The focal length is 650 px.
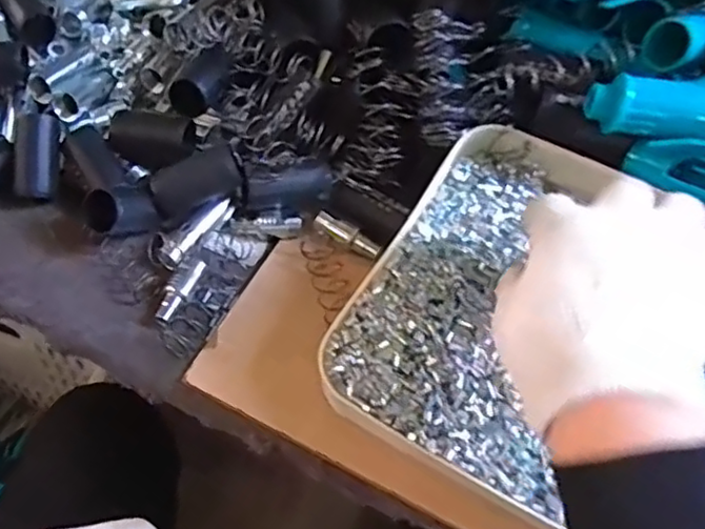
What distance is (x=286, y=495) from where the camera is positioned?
91.7 centimetres

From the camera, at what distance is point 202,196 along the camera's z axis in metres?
0.47

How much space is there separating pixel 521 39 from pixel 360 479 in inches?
12.52

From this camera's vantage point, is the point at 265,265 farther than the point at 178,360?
Yes

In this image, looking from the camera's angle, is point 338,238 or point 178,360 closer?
point 178,360

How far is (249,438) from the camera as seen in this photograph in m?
0.40

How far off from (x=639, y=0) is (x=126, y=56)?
1.260 ft

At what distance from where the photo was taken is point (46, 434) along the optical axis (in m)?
0.56

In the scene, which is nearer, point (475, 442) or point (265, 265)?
point (475, 442)

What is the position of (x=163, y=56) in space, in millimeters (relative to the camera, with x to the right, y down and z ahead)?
(-161, -176, 545)

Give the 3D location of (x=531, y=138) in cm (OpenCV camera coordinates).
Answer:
(10.8, -7.9, 46.1)

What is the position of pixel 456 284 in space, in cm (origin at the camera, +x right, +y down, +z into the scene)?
(5.7, 1.3, 41.0)

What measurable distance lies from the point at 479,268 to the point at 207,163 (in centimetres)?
19.2

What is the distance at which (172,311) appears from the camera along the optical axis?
1.399 ft

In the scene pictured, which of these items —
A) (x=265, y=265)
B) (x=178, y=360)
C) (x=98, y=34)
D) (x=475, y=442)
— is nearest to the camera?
(x=475, y=442)

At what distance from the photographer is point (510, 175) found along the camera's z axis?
1.560ft

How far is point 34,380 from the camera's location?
0.86 meters

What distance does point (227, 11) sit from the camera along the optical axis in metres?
0.50

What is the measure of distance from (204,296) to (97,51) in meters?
0.26

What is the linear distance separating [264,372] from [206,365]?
0.04m

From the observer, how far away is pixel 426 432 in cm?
35.8

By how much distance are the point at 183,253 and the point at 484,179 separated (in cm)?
20.9

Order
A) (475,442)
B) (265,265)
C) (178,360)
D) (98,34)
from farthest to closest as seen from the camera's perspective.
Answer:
(98,34), (265,265), (178,360), (475,442)
